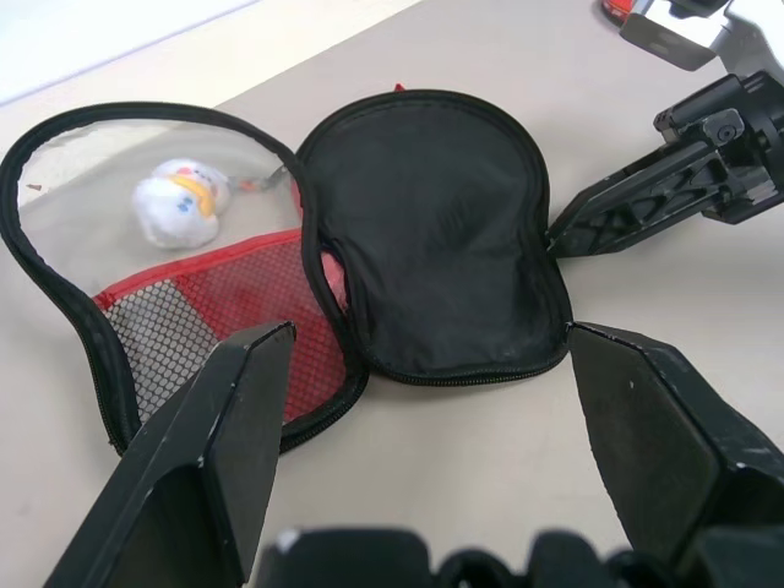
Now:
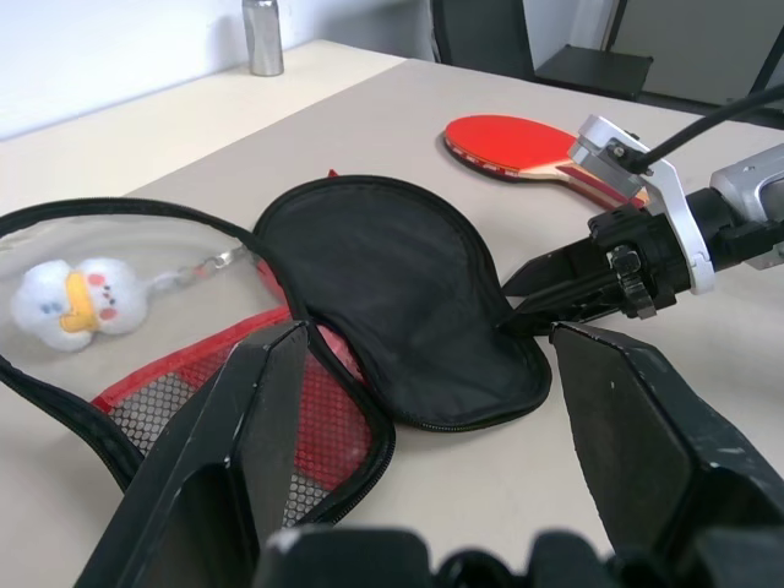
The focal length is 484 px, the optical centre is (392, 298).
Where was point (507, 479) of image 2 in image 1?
[648, 280]
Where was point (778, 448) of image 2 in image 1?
out of view
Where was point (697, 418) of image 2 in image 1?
on the gripper
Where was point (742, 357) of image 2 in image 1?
out of view
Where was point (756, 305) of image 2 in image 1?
out of view
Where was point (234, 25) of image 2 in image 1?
out of view
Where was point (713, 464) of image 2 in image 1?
on the gripper
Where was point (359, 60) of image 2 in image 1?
out of view
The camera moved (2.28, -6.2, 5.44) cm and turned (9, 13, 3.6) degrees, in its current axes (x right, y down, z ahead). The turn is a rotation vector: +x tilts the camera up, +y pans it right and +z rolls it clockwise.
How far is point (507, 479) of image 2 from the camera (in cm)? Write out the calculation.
Same point in image 1: (648, 280)
Lens distortion: small
Corrected for the turn = (648, 280) rotated by (-9, -13, -3.6) degrees = (522, 343)
Disparity in y = 343 − 479 = -136 px
Pixels from centre = 343 − 298 = 45 px
Depth = (focal length × move down − pixels from centre × move ahead) ÷ disparity = (484 × (-6.2) − 45 × 5.44) ÷ (-136) = (-3000.8 − 244.8) ÷ (-136) = -3245.6 ÷ (-136) = 23.9 cm
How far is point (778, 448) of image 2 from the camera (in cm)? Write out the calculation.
Same point in image 1: out of view, so can't triangulate
Depth by eye ≈ 25.2 cm
